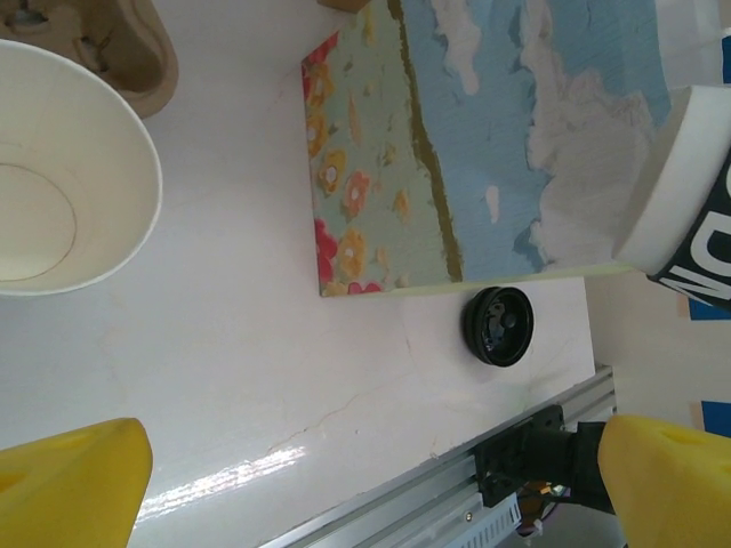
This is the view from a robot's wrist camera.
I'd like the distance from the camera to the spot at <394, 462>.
approx. 0.419 meters
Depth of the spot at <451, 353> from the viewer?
approx. 0.489 meters
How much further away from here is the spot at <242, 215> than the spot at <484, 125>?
approx. 0.087 meters
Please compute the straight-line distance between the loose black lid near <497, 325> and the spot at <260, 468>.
approx. 0.308 meters
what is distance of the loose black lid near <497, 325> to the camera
approx. 0.518 meters
